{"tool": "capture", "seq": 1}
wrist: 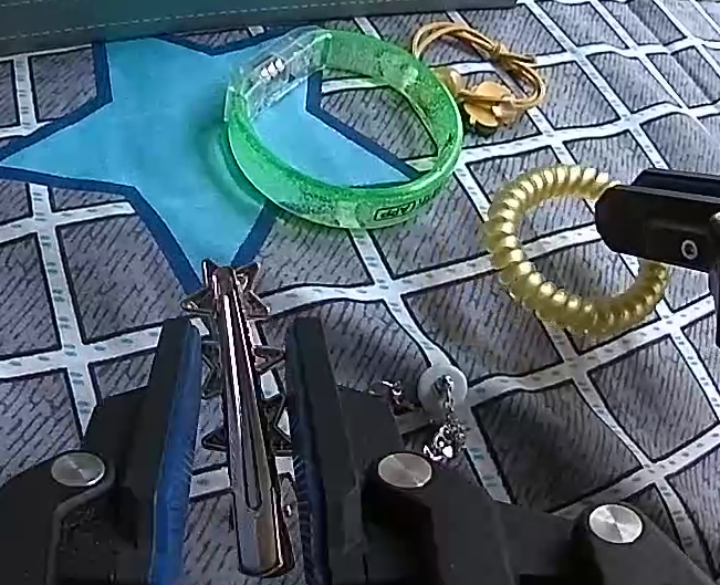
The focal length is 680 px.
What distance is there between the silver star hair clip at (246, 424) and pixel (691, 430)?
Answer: roughly 14.2 centimetres
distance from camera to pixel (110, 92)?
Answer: roughly 20.3 centimetres
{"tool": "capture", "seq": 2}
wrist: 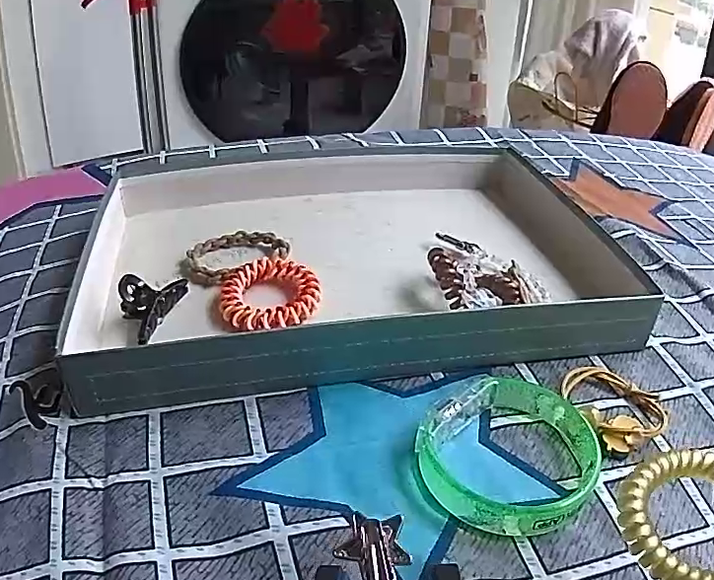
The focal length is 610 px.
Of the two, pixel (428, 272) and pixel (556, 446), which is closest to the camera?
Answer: pixel (556, 446)
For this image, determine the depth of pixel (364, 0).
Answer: roughly 124.9 centimetres
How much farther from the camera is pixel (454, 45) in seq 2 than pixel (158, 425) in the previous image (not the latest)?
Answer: 134.1 centimetres
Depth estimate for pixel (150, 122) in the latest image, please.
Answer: roughly 109.5 centimetres
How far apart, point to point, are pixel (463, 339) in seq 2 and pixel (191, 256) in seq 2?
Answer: roughly 16.7 centimetres
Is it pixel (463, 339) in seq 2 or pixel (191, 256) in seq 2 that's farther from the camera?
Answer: pixel (191, 256) in seq 2
